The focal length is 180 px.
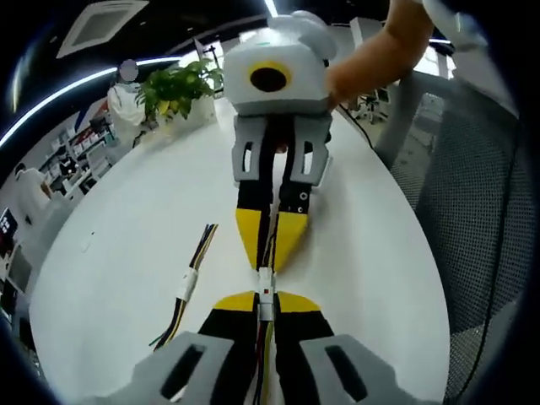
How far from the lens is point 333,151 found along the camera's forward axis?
0.28 meters

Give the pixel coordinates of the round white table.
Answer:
(110, 229)

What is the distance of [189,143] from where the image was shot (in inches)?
19.91

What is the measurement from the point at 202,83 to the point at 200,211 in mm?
595

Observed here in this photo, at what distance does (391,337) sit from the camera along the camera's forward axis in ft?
0.27

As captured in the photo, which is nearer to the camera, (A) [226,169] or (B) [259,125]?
(B) [259,125]

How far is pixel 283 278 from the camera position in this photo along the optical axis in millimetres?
145

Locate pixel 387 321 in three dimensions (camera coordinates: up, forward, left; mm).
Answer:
(-86, 94, -92)

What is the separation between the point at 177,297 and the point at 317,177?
162mm

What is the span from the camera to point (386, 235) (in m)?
0.15

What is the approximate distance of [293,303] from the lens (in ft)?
0.29

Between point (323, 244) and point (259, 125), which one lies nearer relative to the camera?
point (259, 125)

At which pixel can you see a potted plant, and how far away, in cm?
[173,89], 47.3 cm

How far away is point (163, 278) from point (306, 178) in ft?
0.59

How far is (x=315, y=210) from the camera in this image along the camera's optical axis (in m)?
0.19

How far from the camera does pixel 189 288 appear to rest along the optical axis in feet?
0.48

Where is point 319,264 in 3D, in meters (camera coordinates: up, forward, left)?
(-0.048, 0.147, -0.045)

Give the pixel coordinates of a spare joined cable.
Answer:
[187,283]

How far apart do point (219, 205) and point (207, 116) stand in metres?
0.56

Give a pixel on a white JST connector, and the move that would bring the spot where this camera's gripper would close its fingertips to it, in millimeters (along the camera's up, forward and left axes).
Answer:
[267,304], offset (-18, -8, -2)

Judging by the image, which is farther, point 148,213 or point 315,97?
point 148,213
